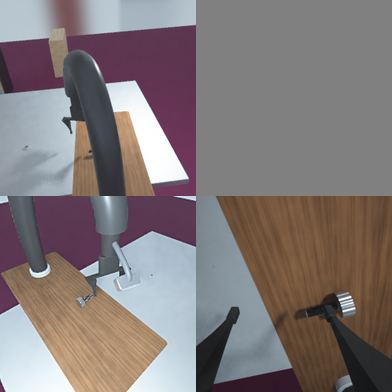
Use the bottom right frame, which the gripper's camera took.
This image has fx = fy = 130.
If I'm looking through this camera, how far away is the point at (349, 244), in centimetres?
Somewhere near 17.3 centimetres.
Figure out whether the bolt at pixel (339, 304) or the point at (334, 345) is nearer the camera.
The bolt at pixel (339, 304), it seems.
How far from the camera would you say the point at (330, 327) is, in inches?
The camera is 9.8 inches from the point at (330, 327).
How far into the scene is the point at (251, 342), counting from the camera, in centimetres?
25.2 centimetres from the camera.
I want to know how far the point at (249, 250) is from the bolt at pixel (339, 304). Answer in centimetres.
Close to 14.0 centimetres.
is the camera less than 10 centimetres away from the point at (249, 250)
No
